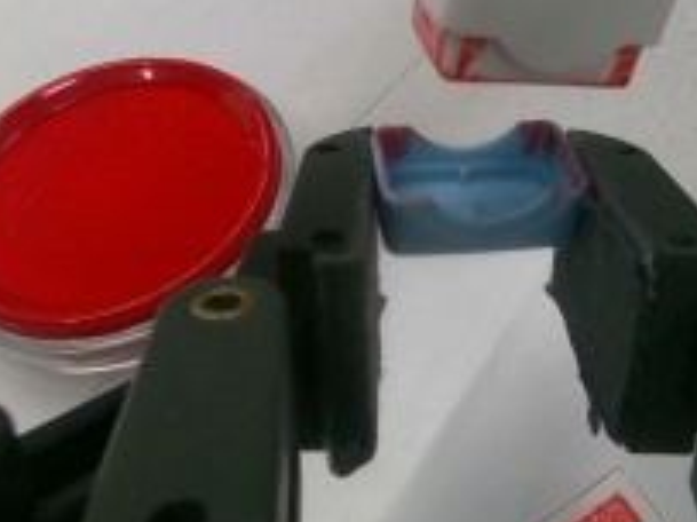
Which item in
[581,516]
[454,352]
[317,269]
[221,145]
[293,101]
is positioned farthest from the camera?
[293,101]

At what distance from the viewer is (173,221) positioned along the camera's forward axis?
0.161 m

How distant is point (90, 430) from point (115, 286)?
0.082 metres

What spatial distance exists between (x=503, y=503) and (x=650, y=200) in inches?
2.89

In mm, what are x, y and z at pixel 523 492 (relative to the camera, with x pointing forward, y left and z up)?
(130, -31, -41)

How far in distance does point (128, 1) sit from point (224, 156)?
90mm

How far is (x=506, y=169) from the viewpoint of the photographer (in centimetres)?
8.5

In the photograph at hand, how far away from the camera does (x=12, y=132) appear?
18.2 cm

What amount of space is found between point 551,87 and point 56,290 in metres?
0.124

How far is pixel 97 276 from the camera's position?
0.155m

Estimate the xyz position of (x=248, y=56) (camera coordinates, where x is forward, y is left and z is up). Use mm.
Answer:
(208, 27, 56)

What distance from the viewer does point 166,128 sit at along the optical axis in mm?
178

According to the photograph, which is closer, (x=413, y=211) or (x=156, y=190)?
(x=413, y=211)

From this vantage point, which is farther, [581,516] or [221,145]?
[221,145]

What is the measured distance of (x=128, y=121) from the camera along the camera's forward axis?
0.181 m

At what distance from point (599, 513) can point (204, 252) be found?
0.297 feet

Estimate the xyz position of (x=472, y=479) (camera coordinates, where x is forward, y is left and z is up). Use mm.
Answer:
(133, -23, -39)

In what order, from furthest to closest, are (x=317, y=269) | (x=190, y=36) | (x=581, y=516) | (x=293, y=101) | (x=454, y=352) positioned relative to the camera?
(x=190, y=36)
(x=293, y=101)
(x=454, y=352)
(x=581, y=516)
(x=317, y=269)

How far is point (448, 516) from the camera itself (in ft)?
0.426

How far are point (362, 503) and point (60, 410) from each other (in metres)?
0.065

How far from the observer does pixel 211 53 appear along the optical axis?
0.694 ft

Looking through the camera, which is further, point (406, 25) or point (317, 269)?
point (406, 25)

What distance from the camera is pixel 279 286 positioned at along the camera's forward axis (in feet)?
0.248
